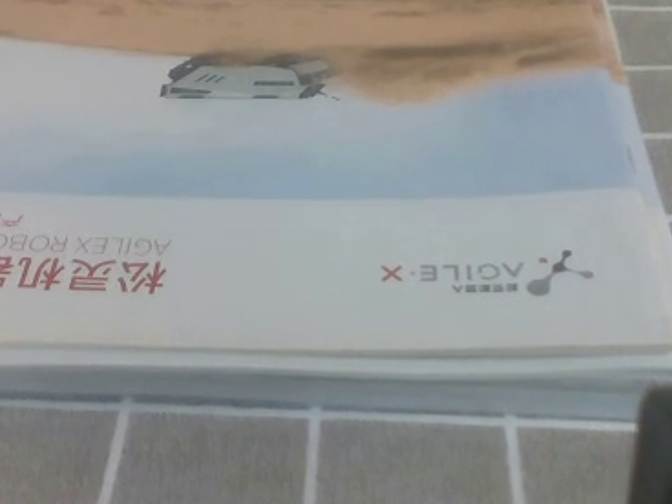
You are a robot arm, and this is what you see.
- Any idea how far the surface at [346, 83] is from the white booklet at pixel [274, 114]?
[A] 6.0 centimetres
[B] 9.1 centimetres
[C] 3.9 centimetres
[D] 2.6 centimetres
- [D]
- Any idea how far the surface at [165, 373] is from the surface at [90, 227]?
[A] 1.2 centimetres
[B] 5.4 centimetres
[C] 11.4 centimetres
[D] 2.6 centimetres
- [B]
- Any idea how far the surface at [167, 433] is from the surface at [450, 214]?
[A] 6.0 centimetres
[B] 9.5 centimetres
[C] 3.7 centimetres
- [B]
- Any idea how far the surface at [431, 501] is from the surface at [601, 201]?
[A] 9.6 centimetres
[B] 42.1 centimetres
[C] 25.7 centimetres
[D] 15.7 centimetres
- [A]
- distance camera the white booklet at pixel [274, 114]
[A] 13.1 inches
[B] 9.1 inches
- [A]
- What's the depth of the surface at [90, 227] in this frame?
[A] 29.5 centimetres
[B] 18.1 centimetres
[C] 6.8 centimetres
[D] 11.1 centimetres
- [A]
